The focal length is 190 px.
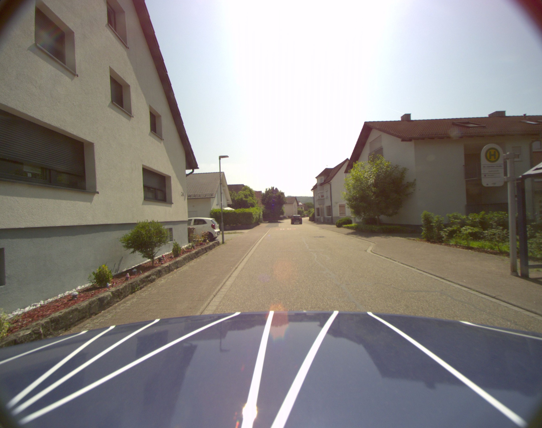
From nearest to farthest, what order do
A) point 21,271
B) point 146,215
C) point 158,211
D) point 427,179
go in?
point 21,271 < point 146,215 < point 158,211 < point 427,179

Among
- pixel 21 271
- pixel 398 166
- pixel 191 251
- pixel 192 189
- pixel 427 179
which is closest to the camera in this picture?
pixel 21 271

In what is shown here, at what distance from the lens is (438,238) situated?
904 cm

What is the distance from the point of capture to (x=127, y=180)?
5814 mm

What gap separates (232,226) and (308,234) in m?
11.5

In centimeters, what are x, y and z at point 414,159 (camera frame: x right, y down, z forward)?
(984, -392, 1319)

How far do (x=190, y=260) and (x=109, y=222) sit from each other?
249 centimetres

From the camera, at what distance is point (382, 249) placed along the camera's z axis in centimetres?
852

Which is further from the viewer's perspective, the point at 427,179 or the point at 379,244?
the point at 427,179

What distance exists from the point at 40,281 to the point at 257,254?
6.01m

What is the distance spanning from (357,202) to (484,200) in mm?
9719

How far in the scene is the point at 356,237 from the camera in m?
12.8

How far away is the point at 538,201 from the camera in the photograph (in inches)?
529

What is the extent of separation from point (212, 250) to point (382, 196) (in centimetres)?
1246

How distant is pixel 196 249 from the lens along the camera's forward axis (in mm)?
9028

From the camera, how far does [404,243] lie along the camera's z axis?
30.8ft

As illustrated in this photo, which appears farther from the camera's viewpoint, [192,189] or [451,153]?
[192,189]

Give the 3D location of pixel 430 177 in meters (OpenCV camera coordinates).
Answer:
(10.87, -2.64, 13.11)

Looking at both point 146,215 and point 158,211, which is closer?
point 146,215

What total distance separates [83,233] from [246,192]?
36101 mm

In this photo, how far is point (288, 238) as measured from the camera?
13.9m

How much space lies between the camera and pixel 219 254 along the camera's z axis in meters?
8.26

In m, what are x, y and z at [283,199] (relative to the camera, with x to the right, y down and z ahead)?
(2.54, -3.79, 43.84)
